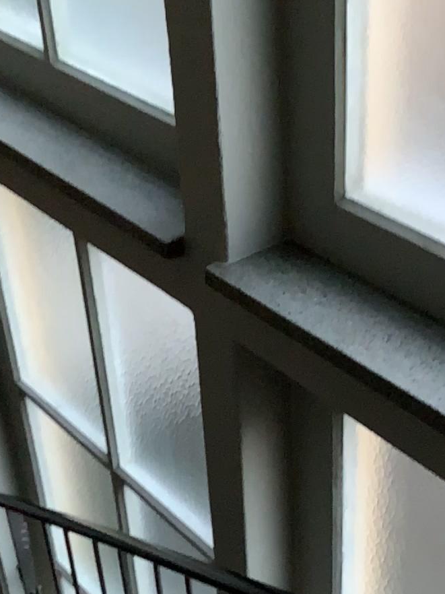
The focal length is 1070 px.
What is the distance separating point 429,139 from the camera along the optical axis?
5.80 ft

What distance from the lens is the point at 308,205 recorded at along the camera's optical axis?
2007mm

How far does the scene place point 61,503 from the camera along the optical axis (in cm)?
369

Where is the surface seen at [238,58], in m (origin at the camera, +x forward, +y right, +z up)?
(1.85, 0.03, 0.40)

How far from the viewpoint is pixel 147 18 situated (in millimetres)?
2371

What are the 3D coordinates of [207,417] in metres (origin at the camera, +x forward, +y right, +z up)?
(2.26, -0.03, -0.25)

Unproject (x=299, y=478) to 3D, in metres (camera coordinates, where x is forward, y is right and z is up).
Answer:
(2.38, 0.17, -0.41)

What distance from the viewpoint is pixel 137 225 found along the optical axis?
2268 mm

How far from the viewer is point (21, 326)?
3.72 metres

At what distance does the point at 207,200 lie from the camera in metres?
2.01

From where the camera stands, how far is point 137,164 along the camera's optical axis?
8.06 ft

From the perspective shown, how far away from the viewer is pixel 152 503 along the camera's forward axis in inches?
124
